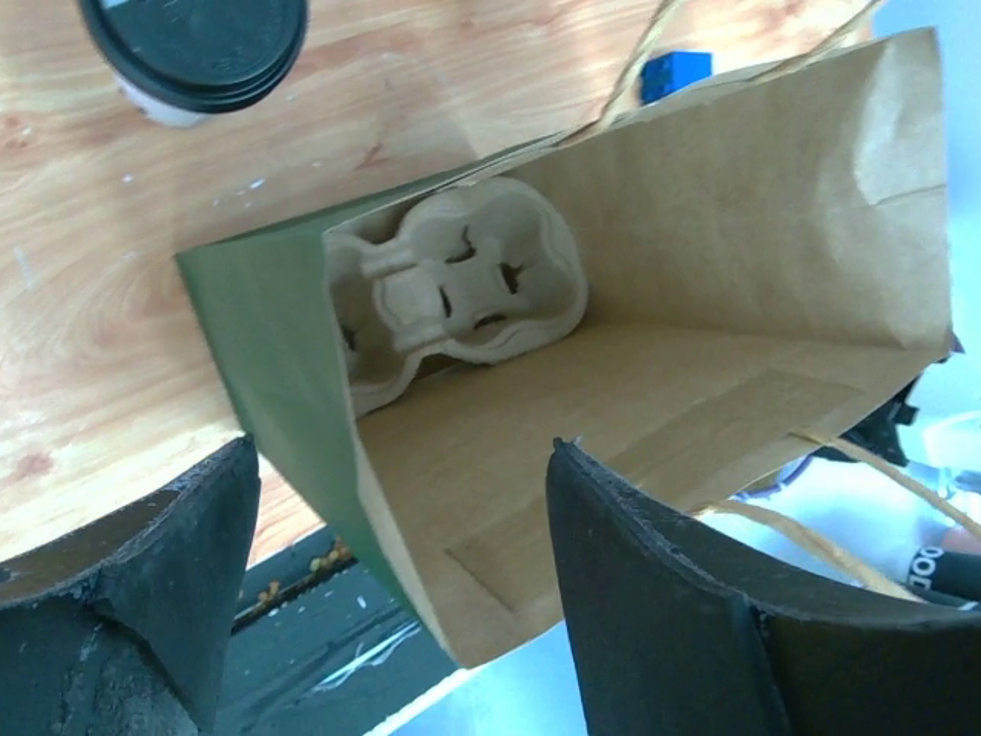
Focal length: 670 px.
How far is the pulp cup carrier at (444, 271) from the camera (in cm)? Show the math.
Physical size ≈ 9.9 cm
Endpoints: (418, 202), (478, 362)
Size in the image = √((478 - 418)² + (362 - 202)²) = 171 px
Depth = focal length × physical size / size in the image = 670 × 9.9 / 171 = 38.8 cm
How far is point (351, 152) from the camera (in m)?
0.407
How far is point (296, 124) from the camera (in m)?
0.391
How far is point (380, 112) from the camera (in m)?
0.412
